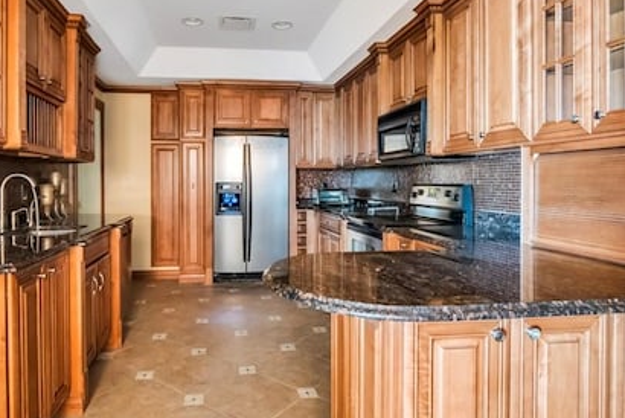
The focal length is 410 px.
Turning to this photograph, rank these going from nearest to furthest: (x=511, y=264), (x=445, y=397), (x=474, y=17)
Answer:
(x=445, y=397), (x=511, y=264), (x=474, y=17)

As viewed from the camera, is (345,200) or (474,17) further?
(345,200)

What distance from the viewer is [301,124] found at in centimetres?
508

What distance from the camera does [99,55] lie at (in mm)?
3538

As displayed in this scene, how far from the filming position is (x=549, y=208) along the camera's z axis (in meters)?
2.14

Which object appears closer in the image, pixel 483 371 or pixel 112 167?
pixel 483 371

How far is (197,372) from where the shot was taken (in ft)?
8.72

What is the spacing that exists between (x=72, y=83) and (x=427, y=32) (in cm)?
249

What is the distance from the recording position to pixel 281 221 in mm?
5047

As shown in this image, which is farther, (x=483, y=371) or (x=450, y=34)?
(x=450, y=34)

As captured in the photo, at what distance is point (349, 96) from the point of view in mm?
4676

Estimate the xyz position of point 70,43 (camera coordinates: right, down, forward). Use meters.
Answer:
(-1.72, -1.18, 2.69)

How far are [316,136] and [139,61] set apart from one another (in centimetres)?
223

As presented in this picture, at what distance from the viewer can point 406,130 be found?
10.4ft

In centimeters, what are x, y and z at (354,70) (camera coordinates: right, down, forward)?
(41, -144, 431)

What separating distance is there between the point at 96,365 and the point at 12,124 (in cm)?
166

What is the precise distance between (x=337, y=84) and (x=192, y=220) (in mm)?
2387

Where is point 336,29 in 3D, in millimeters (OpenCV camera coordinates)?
(200, -1677, 3831)

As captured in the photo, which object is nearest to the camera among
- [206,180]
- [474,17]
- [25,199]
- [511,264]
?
[511,264]

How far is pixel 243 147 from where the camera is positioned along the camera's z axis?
16.0ft

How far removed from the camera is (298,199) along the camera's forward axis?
522 cm

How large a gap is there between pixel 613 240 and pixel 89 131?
3.50 m

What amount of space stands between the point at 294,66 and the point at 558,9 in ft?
11.0
